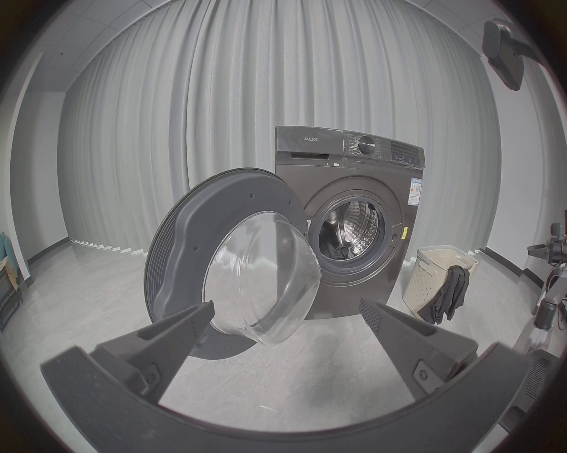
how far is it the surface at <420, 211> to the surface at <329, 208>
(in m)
~1.078 m.
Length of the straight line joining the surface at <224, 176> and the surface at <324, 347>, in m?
~0.755 m.
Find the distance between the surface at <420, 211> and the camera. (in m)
~0.993 m.
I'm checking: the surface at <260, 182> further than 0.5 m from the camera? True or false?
False.
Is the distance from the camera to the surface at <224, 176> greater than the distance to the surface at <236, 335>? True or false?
False.
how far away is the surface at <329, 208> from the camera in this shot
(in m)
~0.516 m.
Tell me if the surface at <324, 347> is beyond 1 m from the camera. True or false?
False.
